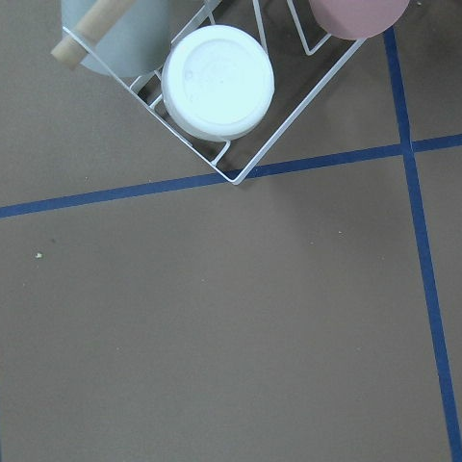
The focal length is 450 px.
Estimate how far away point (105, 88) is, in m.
0.417
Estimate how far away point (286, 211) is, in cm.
39.2
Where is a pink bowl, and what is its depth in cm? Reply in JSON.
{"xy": [352, 19], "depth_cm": 32.2}
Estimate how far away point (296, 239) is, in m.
0.390
